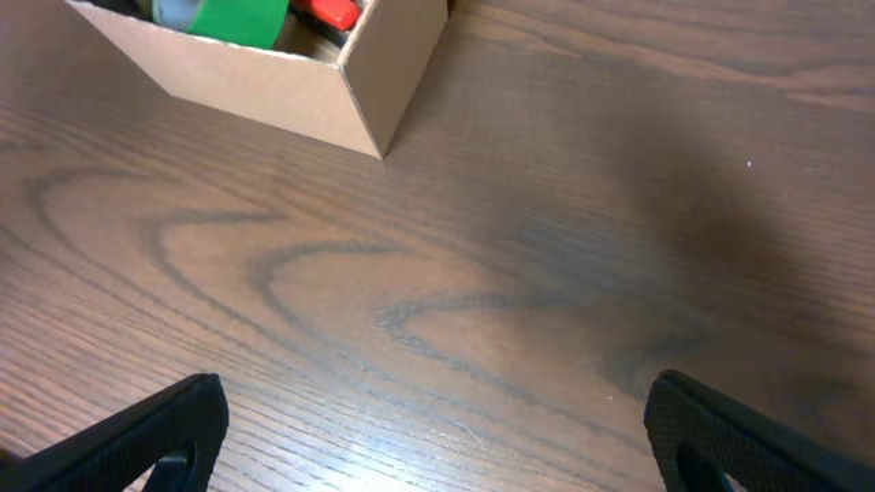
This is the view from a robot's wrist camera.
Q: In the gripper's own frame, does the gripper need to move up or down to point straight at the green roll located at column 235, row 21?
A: Up
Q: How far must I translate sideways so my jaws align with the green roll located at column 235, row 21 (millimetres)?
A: Left: 130 millimetres
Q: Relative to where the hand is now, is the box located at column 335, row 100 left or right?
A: Left
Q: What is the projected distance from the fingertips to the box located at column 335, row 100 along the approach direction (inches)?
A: Approximately 7.9 inches
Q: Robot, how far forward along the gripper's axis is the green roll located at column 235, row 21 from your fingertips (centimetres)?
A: Approximately 24.6 centimetres
